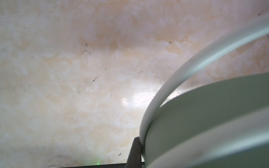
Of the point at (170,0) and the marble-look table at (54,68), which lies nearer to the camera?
The point at (170,0).
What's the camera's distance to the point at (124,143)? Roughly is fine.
26cm.
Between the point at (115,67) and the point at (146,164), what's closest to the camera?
The point at (146,164).
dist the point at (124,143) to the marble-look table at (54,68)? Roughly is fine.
19cm.
